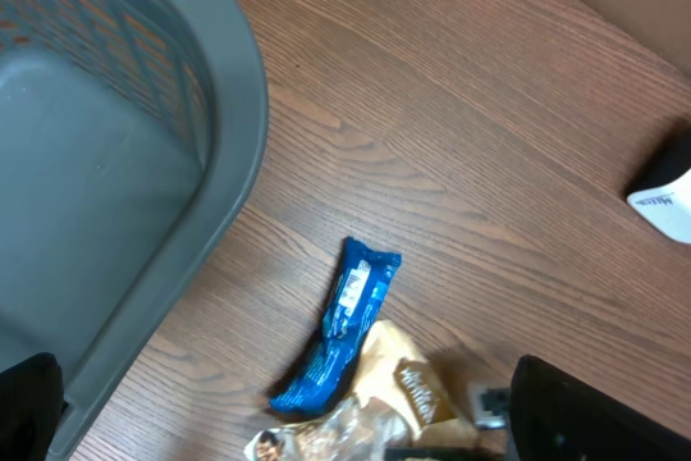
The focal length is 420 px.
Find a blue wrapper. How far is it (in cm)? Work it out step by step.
Pixel: (370, 266)
Endpoints: (298, 412), (373, 251)
Size in pixels = √((373 - 298)² + (412 - 251)²) = 178 px
True size ≈ 18.2 cm
Depth = focal length · true size / size in pixels = 420 · 18.2 / 178 = 42.9 cm
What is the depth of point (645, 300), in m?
0.459
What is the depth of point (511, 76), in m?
0.446
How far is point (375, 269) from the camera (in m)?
0.415
